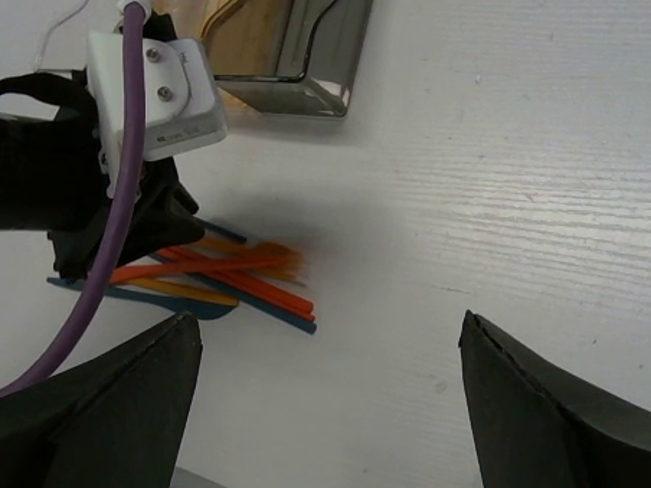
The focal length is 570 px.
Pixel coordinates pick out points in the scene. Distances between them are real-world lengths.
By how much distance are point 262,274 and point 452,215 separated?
0.437ft

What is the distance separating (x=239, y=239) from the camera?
39.8 cm

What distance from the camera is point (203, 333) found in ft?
1.308

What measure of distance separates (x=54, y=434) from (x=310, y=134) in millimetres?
328

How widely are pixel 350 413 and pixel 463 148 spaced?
17.3cm

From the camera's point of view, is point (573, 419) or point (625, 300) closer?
point (573, 419)

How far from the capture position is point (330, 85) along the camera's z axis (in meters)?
0.370

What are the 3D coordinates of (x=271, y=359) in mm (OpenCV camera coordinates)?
(-35, 76, 370)

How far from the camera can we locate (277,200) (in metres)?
0.391

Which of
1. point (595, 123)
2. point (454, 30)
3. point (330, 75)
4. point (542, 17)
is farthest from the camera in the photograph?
point (330, 75)

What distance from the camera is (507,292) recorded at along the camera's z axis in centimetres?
30.8

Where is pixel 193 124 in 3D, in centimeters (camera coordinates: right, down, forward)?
(-5.4, -4.9, 23.7)

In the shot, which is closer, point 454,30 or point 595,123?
point 595,123

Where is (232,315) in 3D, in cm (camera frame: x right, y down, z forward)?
(-6.3, 5.0, 39.0)

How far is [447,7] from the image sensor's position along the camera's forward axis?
35.8cm

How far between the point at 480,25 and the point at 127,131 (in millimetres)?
238

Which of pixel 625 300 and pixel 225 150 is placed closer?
pixel 625 300

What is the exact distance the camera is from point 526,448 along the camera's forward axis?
0.301ft

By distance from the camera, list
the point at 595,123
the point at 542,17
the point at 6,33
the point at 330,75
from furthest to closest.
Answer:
1. the point at 6,33
2. the point at 330,75
3. the point at 542,17
4. the point at 595,123

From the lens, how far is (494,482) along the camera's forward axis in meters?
0.111

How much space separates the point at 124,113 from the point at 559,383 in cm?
17.5

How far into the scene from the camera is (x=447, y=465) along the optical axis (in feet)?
1.004

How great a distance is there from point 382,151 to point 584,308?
154mm
